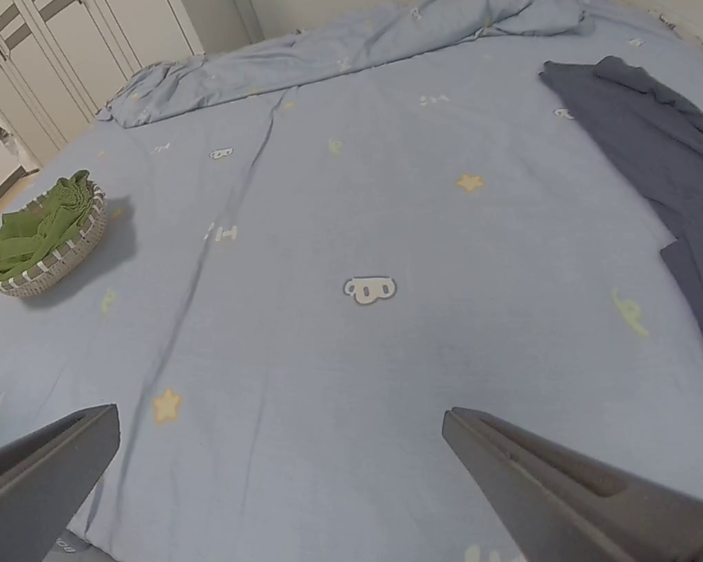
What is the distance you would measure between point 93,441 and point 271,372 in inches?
9.80

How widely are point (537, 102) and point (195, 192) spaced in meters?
0.586

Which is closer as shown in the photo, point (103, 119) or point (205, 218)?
point (205, 218)

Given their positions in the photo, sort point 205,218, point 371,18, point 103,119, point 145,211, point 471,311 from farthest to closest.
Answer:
point 103,119, point 371,18, point 145,211, point 205,218, point 471,311

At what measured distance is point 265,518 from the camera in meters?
0.236

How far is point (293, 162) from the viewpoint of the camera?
21.21 inches

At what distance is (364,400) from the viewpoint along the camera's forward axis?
0.942ft

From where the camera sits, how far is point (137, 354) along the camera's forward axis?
13.79 inches

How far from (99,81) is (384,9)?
139.0 cm

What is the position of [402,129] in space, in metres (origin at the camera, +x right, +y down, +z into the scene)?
(0.086, -0.236, 0.538)

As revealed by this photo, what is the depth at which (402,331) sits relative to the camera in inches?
12.68

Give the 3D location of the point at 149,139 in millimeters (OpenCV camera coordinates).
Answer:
(-511, -364, 774)

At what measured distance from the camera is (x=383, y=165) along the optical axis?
48.5 centimetres

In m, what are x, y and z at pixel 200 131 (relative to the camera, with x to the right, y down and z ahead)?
(-0.337, -0.339, 0.715)

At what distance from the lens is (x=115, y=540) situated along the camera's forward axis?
22.5cm

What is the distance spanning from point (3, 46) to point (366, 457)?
2.357m

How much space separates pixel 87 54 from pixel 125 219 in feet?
4.507

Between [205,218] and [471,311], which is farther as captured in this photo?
[205,218]

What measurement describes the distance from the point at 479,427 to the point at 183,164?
2.305 ft

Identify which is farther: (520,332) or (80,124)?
(80,124)

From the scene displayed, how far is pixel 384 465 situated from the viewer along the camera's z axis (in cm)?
25.2

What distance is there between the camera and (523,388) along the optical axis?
0.885ft

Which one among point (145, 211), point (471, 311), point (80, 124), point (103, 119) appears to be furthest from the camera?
point (80, 124)
